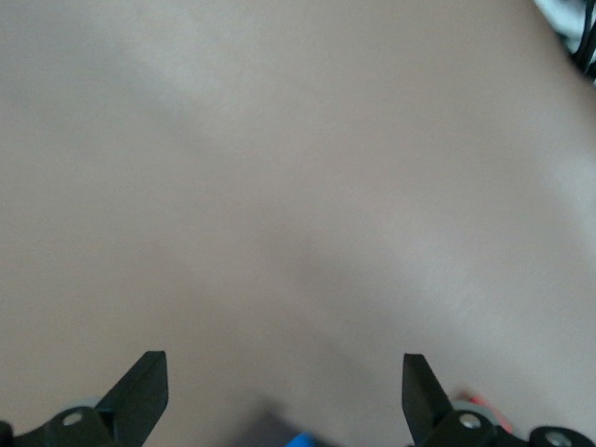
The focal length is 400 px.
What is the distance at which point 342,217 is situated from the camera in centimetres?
37.6

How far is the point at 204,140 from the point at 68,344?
0.783 ft

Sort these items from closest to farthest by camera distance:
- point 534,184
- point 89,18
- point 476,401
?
1. point 89,18
2. point 534,184
3. point 476,401

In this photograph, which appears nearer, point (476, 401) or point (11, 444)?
point (11, 444)

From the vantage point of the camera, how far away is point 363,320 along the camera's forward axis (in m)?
0.395

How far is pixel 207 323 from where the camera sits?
1.284ft

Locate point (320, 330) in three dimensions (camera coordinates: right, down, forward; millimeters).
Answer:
(23, 107, 396)

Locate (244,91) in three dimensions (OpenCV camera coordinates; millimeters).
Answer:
(-47, -116, 353)

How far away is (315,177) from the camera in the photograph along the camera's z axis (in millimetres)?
368

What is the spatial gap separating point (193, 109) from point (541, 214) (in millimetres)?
349

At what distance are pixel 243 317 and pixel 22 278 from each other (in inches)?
8.21

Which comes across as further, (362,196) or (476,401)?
(476,401)

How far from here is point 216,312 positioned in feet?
1.278

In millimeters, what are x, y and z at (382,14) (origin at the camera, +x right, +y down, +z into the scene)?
(75, -185, 353)

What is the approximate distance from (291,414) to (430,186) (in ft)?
0.888

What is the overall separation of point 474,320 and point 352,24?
1.012 feet

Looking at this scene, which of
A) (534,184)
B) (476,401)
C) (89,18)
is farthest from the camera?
(476,401)

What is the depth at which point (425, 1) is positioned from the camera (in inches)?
13.94

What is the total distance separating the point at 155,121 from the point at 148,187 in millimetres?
59

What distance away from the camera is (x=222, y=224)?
1.226 ft

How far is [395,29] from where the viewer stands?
1.166 ft

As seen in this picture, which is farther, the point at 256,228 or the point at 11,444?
the point at 256,228

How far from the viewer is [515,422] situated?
42.0 centimetres
